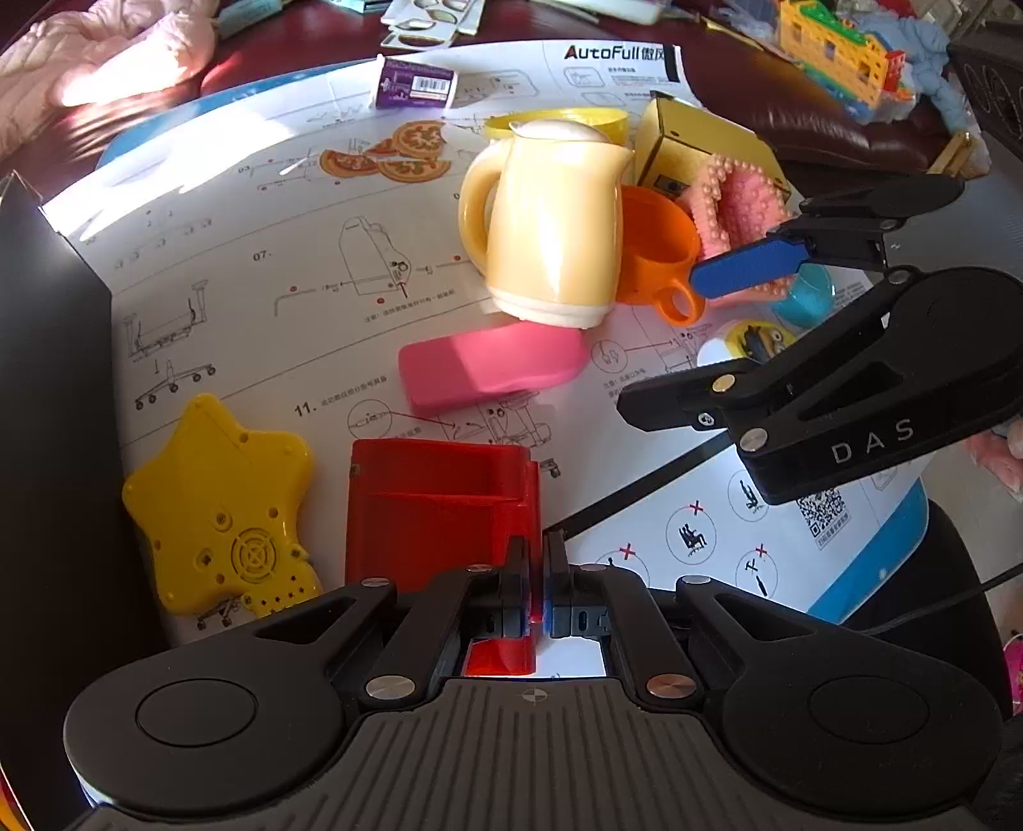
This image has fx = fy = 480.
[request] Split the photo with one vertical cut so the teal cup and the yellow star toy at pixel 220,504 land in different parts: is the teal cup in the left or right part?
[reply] right
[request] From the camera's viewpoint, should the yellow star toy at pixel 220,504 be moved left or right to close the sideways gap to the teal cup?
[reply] right
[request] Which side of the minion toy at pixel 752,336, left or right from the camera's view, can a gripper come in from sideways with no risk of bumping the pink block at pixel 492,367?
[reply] right
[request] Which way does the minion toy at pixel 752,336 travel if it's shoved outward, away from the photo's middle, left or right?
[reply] right
